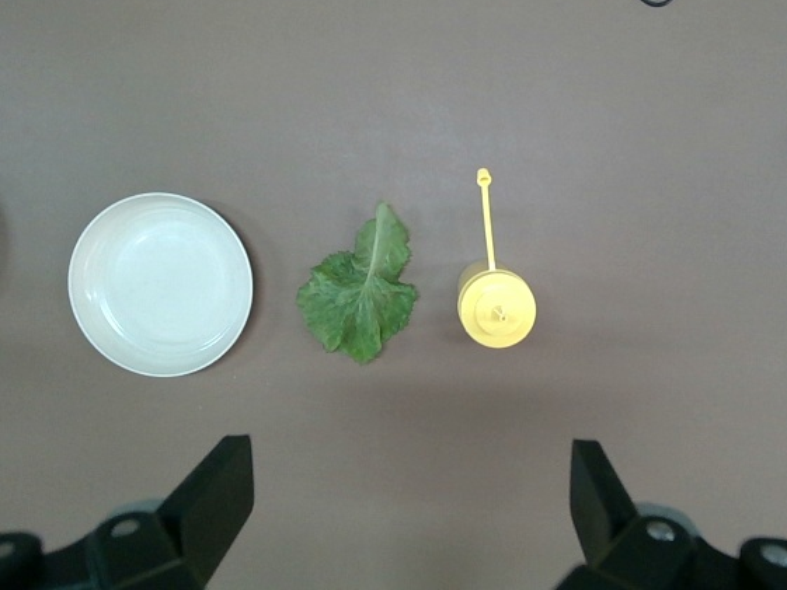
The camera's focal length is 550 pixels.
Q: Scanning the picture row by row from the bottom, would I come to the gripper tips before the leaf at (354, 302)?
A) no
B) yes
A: B) yes
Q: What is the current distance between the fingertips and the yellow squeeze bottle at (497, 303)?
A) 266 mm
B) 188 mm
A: A) 266 mm
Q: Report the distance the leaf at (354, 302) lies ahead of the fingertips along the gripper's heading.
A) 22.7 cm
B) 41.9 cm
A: B) 41.9 cm
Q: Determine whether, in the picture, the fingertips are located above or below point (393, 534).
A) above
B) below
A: A) above
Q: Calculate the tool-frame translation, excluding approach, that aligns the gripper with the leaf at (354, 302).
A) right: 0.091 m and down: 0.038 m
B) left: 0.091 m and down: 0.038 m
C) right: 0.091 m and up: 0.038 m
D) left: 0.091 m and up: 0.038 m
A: B) left: 0.091 m and down: 0.038 m
